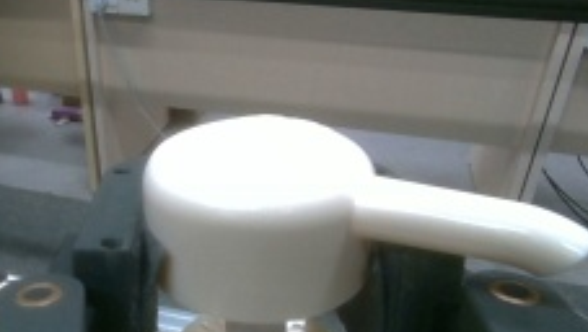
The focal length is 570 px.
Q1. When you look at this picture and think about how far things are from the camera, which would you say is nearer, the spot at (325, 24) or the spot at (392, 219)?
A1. The spot at (392, 219).

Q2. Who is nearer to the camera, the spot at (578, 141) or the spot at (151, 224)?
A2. The spot at (151, 224).

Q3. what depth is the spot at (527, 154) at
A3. 5.0 feet.

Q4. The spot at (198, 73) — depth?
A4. 5.0 feet.

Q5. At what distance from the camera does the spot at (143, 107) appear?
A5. 5.2 feet.

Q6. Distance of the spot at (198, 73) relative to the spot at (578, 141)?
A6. 3.1 feet.

